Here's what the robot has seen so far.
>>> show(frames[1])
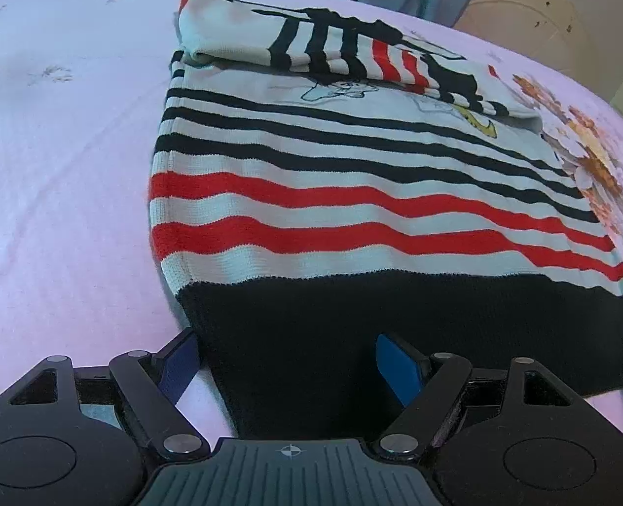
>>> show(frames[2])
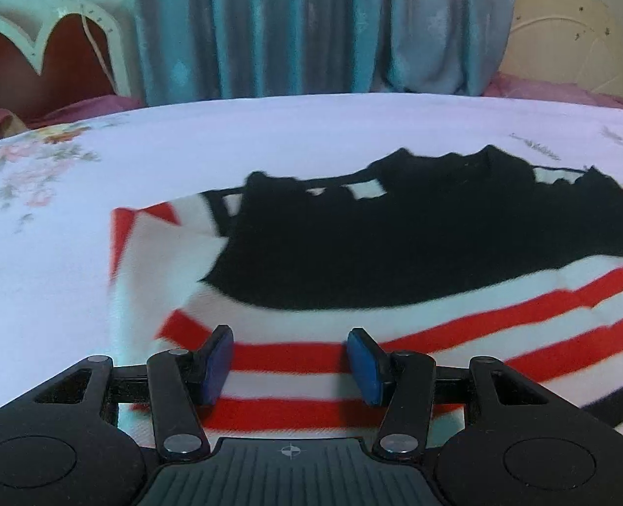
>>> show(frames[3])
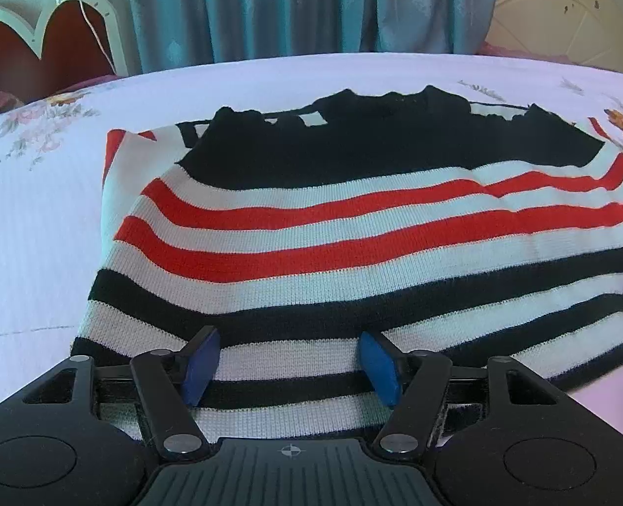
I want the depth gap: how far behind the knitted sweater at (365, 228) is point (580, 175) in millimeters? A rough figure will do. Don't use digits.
forty-two millimetres
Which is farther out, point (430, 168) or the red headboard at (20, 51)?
the red headboard at (20, 51)
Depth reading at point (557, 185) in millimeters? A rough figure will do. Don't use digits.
two hundred nine millimetres
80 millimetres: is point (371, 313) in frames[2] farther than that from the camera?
yes
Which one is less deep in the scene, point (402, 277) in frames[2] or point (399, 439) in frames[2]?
point (399, 439) in frames[2]
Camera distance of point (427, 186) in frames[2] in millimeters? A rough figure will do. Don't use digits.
two hundred fifty-one millimetres
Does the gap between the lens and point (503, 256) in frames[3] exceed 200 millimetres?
no
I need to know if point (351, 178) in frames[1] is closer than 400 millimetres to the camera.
yes
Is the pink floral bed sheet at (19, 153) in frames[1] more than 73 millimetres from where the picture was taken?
yes
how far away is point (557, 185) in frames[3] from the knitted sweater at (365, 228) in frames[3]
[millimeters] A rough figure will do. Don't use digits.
one hundred forty-six millimetres
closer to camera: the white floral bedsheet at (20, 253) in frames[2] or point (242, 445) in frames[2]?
point (242, 445) in frames[2]
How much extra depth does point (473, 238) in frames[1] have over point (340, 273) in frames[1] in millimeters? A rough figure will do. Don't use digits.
forty-three millimetres
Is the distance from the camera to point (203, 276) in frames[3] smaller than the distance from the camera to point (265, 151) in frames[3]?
yes
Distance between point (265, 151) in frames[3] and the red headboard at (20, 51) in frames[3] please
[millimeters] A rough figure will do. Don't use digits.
one thousand six hundred nine millimetres
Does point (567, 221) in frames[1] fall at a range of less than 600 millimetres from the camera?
yes
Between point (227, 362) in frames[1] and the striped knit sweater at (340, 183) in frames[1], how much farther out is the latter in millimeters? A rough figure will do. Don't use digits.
eighty-eight millimetres
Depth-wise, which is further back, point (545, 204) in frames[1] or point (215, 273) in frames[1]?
point (545, 204) in frames[1]
